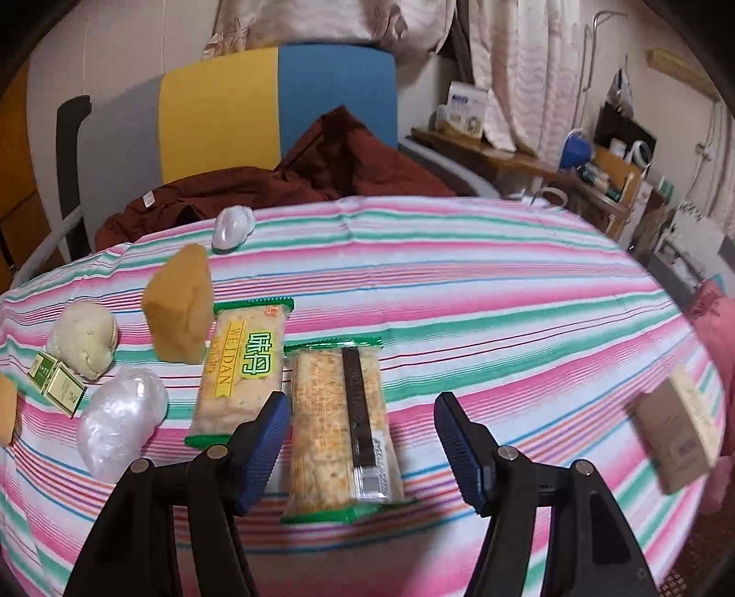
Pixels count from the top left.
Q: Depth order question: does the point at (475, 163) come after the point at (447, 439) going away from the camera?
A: Yes.
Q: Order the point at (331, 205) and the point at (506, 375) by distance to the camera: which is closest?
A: The point at (506, 375) is nearer the lens.
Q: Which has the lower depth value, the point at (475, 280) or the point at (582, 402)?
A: The closer one is the point at (582, 402).
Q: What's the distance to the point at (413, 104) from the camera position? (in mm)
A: It's roughly 944 millimetres from the lens.
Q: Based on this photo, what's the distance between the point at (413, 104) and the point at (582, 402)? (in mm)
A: Close to 1279 millimetres.
